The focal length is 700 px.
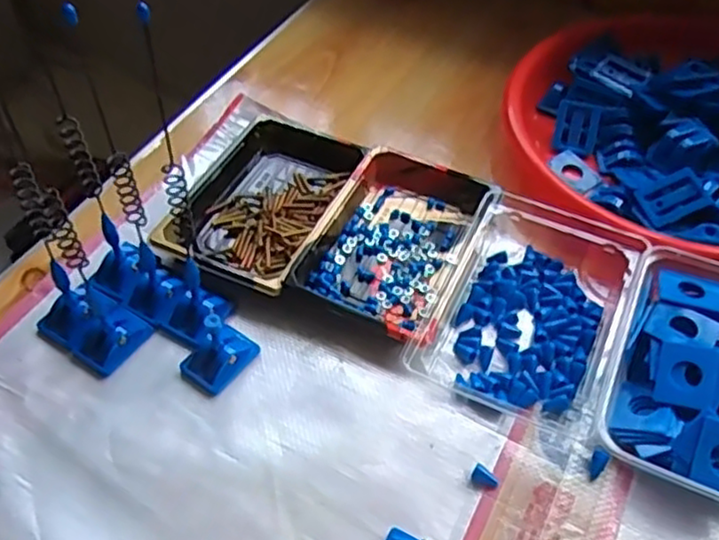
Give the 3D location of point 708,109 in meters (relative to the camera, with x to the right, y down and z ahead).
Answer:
(0.282, -0.129, 0.565)

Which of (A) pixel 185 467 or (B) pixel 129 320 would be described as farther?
(B) pixel 129 320

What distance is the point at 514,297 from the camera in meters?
0.492

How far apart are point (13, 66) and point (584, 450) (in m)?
1.142

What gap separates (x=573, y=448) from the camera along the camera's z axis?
0.423 metres

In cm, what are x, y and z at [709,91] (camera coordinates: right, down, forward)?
(28.6, -14.5, 57.1)

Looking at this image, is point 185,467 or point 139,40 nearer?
point 185,467

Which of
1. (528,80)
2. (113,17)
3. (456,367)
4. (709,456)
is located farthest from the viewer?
(113,17)

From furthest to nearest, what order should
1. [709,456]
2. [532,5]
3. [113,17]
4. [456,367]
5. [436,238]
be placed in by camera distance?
[113,17] → [532,5] → [436,238] → [456,367] → [709,456]

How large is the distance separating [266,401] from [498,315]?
6.61 inches

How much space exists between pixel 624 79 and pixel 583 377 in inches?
11.75

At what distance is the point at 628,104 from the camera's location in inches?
23.19

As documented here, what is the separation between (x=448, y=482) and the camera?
41.0cm

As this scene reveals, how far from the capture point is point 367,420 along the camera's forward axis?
1.425 ft

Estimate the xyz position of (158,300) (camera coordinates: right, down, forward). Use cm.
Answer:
(-13.8, 2.1, 48.1)

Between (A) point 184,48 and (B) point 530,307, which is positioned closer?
(B) point 530,307

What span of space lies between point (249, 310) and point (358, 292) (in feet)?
0.253

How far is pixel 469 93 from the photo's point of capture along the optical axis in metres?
0.658

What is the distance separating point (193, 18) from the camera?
128.4 centimetres

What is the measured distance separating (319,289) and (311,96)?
0.244 metres

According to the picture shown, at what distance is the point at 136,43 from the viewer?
1.302 meters

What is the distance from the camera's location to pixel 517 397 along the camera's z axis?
1.452 ft

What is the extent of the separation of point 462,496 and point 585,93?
0.374 meters
